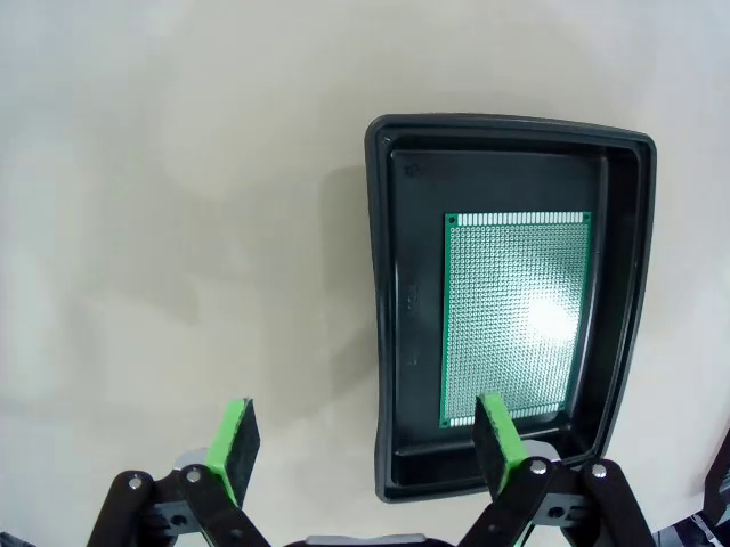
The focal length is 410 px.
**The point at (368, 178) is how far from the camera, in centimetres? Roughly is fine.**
I'd estimate 15 cm.

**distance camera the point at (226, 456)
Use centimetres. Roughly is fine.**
The camera is 11 cm from the point at (226, 456).

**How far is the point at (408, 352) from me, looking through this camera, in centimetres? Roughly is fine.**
Its depth is about 21 cm.

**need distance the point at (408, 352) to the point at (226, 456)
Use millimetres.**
About 117 mm apart.

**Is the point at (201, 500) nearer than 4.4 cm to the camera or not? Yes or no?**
No.

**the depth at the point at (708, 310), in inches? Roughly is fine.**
The camera is 8 in from the point at (708, 310).

